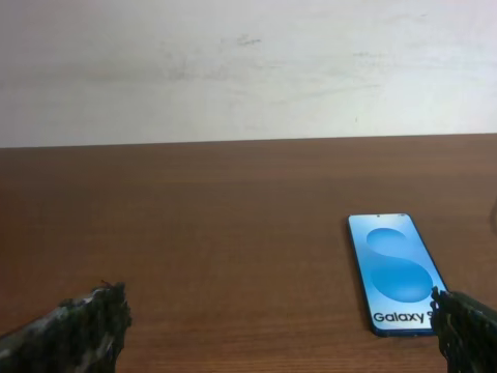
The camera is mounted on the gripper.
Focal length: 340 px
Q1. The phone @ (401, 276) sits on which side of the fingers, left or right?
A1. Pretty sure it's right.

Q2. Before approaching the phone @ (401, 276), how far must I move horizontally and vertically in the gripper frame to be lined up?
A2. Move the gripper 11 cm right and 14 cm down.

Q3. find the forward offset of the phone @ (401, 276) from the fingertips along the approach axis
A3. It's 18 cm.

